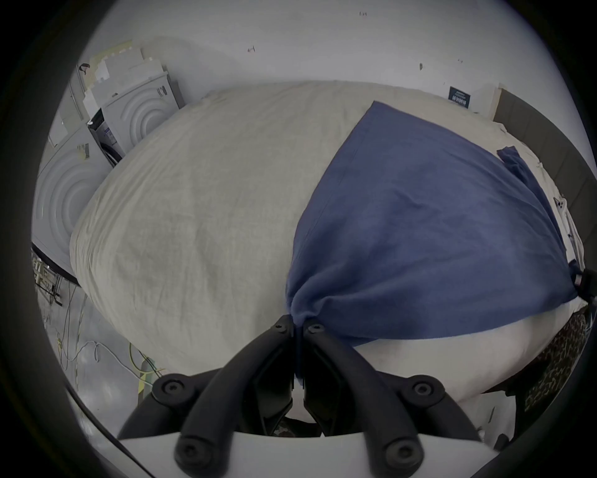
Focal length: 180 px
> In the actual world, the spot at pixel (294, 182) is how far from the spot at pixel (424, 301)?
roughly 6.8 inches
> Give the depth of the spot at pixel (223, 107) relative to the camera.
roughly 18.0 inches
> Using depth, how far is the spot at pixel (339, 150) from the spot at pixel (204, 333)?
roughly 10.1 inches
> Depth reading at the spot at pixel (204, 333)?
roughly 4.5 inches
